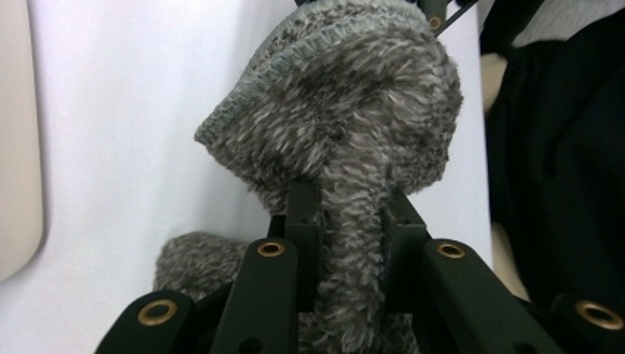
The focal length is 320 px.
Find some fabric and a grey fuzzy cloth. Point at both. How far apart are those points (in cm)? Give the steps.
Fabric: pixel (556, 118), depth ≈ 30.7 cm
Grey fuzzy cloth: pixel (336, 112), depth ≈ 8.9 cm
Offset in the image plane ≈ 23.2 cm
Depth offset = 30.7 − 8.9 = 21.8 cm
Straight-line distance = √(offset in the image plane² + depth offset²) = √(23.2² + 21.8²) = 31.8 cm
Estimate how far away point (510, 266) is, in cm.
31.7
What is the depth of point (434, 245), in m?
0.074
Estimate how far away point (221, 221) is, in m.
0.222
